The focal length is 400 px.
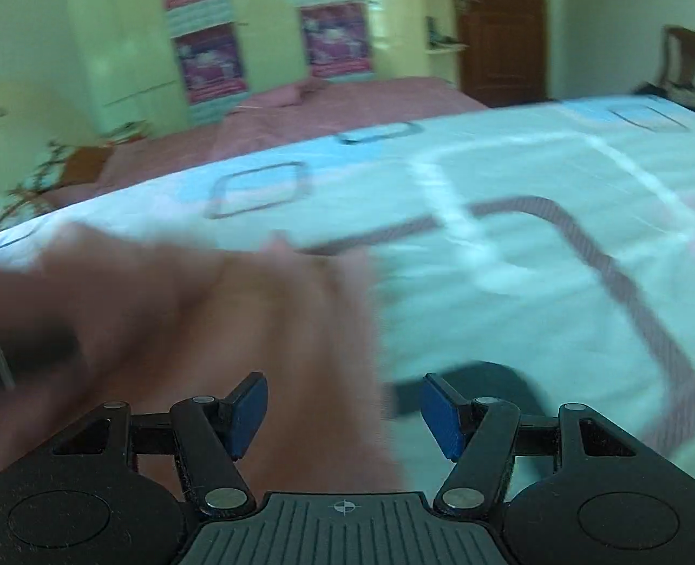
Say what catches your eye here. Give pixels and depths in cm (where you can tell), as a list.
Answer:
- brown door (500, 2): 238.3 cm
- chair (684, 62)
- sweater (216, 332)
- pink bed cover (346, 105): 146.9 cm

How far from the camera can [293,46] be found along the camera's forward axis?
2090 mm

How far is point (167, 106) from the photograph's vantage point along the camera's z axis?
2.182 m

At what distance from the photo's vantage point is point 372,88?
1643 millimetres

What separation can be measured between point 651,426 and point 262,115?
1.656 meters

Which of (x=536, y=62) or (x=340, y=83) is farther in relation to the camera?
(x=536, y=62)

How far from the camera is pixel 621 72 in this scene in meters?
2.019

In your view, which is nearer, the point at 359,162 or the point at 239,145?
the point at 359,162

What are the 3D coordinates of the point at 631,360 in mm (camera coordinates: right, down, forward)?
(166, 45, 191)

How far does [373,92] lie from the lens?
1580 millimetres

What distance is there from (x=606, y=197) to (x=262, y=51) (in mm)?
2312

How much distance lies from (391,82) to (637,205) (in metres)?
1.636

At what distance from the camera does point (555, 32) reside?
8.257 ft

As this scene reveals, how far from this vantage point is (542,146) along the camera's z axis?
0.410 m

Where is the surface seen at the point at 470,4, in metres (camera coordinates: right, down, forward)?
(0.923, -2.066, 2.384)

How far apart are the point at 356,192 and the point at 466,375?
9.00 inches

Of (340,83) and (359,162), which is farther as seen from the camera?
(340,83)

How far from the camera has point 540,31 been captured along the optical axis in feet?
8.337
